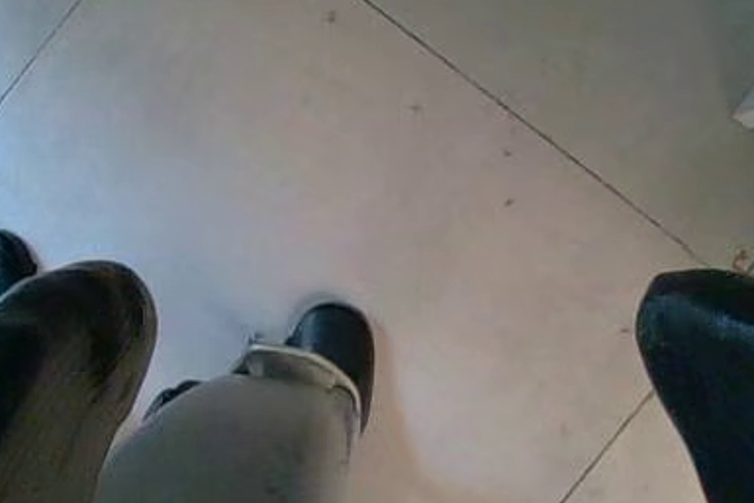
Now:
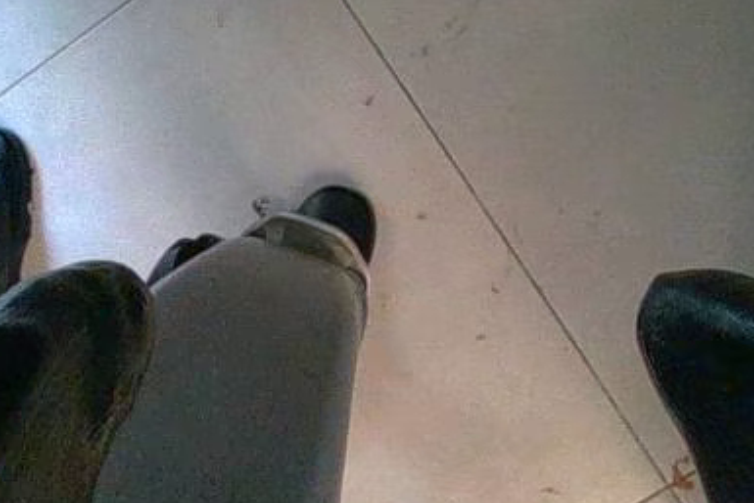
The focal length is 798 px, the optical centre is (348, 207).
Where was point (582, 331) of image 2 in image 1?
[602, 167]
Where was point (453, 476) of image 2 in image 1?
[528, 351]
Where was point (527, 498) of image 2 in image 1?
[606, 348]
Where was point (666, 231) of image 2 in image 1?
[646, 48]
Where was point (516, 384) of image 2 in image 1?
[557, 239]
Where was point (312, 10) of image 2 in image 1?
out of view
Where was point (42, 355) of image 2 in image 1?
on the gripper
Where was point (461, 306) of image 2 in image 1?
[480, 181]
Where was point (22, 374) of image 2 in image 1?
on the gripper
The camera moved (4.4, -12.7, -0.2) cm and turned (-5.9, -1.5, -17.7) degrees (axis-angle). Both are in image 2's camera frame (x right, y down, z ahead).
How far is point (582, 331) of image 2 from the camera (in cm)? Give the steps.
Match in image 1: (602, 167)
Lens distortion: small
Without the rotation = (602, 167) rotated by (5.9, 1.5, 17.7) degrees = (639, 168)
Parallax in y = 168 - 331 = -163 px
Pixels from centre = 168 - 207 = -39 px
Depth = (focal length × move down - pixels from centre × move ahead) / parallax = (798 × (-12.7) - (-39) × (-0.2)) / (-163) = (-10134.6 - 7.8) / (-163) = -10142.4 / (-163) = 62.2 cm
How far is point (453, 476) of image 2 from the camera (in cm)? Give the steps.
Match in image 1: (528, 351)
Lens distortion: small
Without the rotation = (528, 351) rotated by (5.9, 1.5, 17.7) degrees = (507, 320)
Parallax in y = 320 - 476 = -156 px
Pixels from centre = 320 - 207 = 113 px
Depth = (focal length × move down - pixels from centre × move ahead) / parallax = (798 × (-12.7) - 113 × (-0.2)) / (-156) = (-10134.6 - (-22.6)) / (-156) = -10112 / (-156) = 64.8 cm
